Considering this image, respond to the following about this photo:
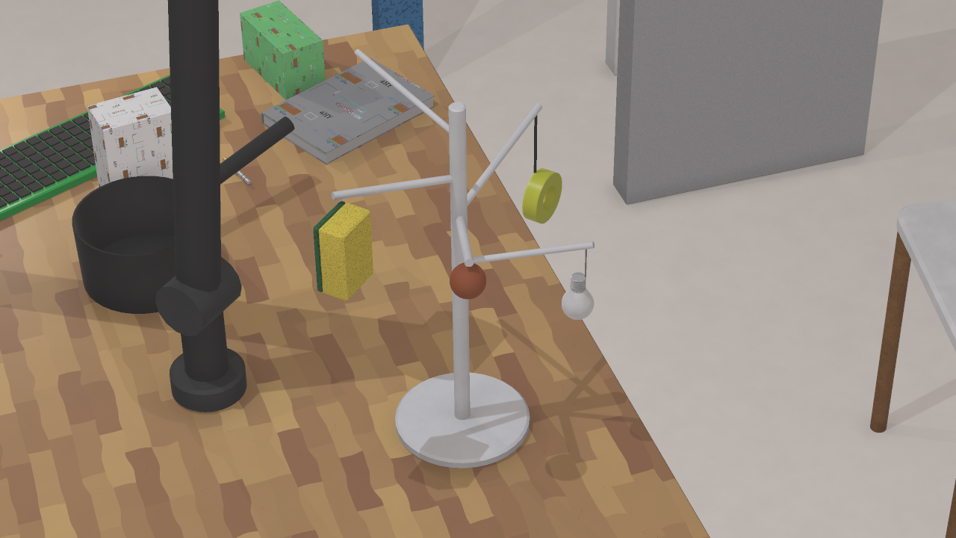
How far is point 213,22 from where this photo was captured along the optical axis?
2.263 meters

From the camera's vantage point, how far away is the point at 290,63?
308.3 cm

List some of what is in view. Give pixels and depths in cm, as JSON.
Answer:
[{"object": "box", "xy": [282, 48], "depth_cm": 307.4}, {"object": "book", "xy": [347, 111], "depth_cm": 305.8}]

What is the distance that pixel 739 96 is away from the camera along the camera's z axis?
414.7 centimetres

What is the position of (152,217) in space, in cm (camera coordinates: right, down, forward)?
(-42.9, -6.7, 284.6)

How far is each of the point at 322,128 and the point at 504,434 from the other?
26.55 inches

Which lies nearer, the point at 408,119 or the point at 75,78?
the point at 408,119

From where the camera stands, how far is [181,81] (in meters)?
2.301

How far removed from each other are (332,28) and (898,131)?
4.090ft

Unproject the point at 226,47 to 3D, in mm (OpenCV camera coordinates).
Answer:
(-545, -480, 4684)

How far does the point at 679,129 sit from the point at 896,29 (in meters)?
0.819

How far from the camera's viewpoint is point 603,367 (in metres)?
2.650

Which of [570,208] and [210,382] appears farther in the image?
[570,208]

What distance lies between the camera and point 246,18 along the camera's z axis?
3140 millimetres

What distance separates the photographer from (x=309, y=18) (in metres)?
4.776

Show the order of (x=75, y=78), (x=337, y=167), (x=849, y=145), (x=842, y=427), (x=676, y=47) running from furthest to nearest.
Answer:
(x=75, y=78), (x=849, y=145), (x=676, y=47), (x=842, y=427), (x=337, y=167)

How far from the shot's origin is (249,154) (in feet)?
9.273

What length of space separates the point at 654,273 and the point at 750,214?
270 millimetres
